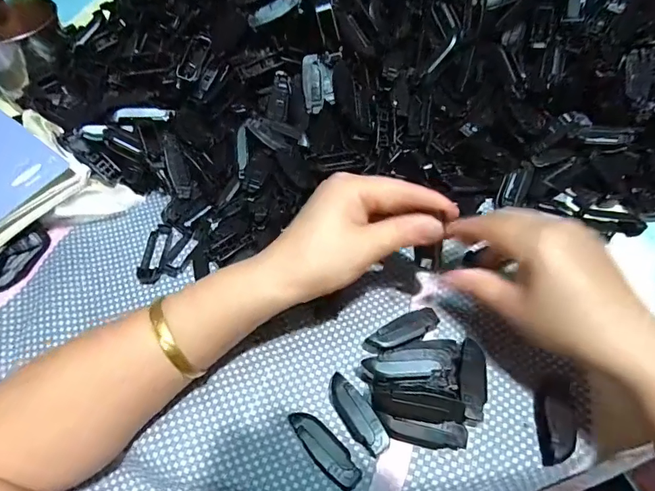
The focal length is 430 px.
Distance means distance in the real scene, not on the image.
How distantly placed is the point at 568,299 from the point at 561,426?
0.291 ft

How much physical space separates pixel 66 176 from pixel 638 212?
495 millimetres

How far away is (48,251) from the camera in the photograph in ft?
1.207

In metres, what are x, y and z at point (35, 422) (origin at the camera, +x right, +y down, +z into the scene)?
(-0.156, 0.095, 0.225)

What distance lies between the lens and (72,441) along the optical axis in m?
0.235

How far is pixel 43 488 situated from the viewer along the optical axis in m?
0.224

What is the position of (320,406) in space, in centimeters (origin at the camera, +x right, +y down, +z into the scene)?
(-0.5, 10.9, 29.0)

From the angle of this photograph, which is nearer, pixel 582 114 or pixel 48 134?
pixel 582 114

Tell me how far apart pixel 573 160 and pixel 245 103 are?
0.952 ft

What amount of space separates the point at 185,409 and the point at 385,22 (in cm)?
34.8

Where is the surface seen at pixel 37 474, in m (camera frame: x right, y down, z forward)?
(-0.153, 0.121, 0.222)

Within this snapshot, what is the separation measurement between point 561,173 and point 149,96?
37.0cm

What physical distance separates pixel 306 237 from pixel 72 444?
175mm

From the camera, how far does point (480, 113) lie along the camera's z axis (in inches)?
14.82

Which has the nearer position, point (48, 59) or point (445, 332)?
point (445, 332)

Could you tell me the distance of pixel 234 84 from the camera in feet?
1.256

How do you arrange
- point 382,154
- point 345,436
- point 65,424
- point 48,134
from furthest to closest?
point 48,134
point 382,154
point 345,436
point 65,424

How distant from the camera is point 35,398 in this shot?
0.752 ft

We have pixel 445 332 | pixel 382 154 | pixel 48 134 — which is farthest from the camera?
pixel 48 134

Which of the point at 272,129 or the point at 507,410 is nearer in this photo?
the point at 507,410

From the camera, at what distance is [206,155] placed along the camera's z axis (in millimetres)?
377

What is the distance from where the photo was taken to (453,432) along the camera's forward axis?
26.4 cm

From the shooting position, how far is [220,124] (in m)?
0.378
